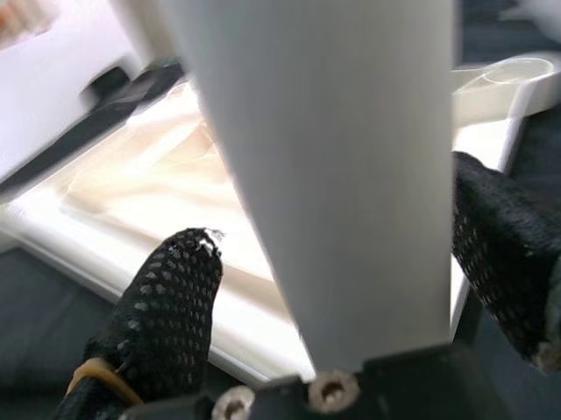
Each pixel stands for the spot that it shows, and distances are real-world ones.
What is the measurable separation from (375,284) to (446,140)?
0.091 feet

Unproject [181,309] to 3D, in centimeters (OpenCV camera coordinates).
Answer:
(-2.0, 2.1, 7.2)

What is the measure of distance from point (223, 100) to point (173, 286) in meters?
0.040

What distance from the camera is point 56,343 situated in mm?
240

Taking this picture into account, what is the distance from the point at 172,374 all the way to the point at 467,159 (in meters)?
0.080

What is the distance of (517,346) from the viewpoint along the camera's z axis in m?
0.066

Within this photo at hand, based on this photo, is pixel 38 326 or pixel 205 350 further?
pixel 38 326

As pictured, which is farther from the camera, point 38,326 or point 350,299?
point 38,326

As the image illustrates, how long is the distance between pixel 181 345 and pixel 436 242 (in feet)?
0.168

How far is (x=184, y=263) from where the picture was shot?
79mm

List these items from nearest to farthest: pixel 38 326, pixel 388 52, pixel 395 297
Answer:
pixel 388 52, pixel 395 297, pixel 38 326

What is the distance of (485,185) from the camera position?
0.244 feet

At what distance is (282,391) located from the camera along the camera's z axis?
2.14 inches

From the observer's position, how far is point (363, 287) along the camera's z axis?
6.5 cm

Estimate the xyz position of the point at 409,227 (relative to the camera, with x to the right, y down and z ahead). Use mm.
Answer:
(21, 3, 59)

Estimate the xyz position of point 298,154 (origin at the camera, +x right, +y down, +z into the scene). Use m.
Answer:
(0.003, -0.008, 0.055)

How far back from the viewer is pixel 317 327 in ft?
0.247

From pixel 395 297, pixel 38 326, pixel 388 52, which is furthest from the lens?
pixel 38 326

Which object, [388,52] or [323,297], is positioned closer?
[388,52]

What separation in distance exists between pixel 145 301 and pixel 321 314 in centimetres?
3.5

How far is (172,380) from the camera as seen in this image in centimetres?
6.3

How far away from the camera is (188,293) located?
76 mm

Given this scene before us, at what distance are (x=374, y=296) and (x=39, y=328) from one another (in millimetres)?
270
